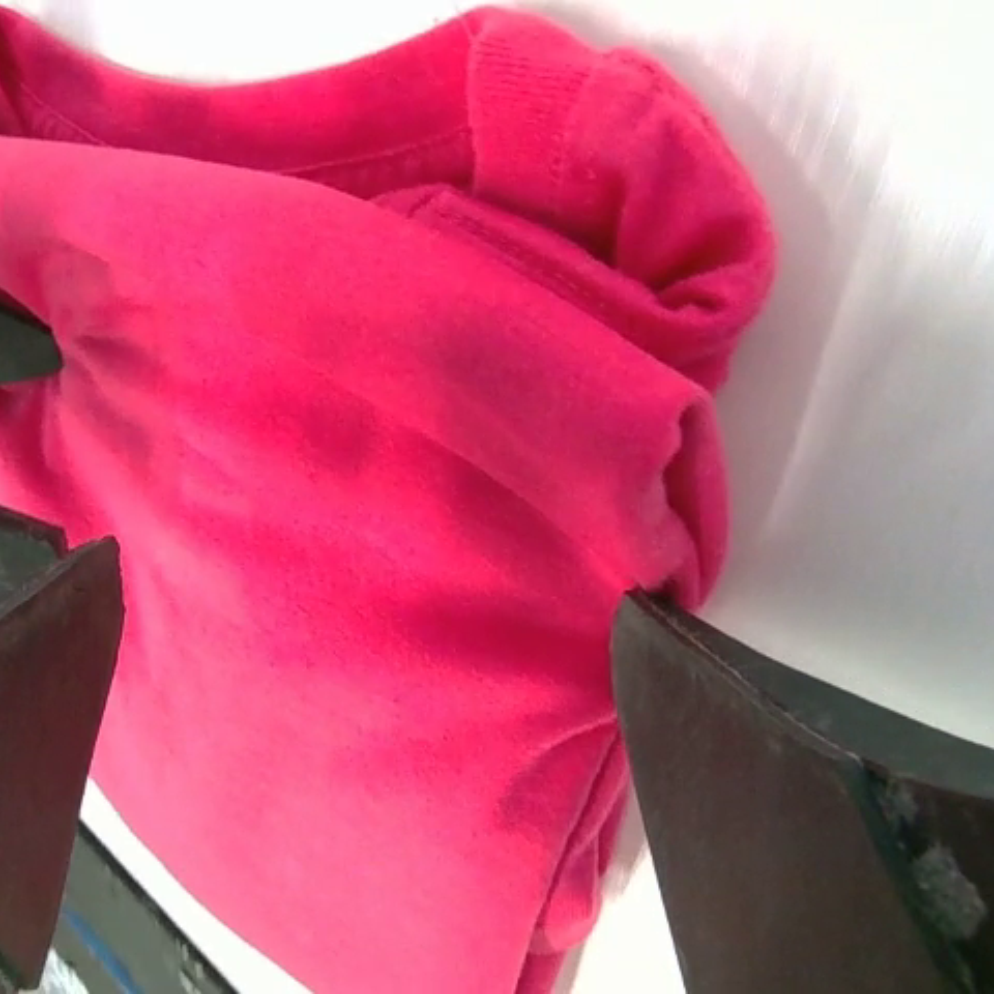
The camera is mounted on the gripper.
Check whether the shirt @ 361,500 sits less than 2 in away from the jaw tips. Yes
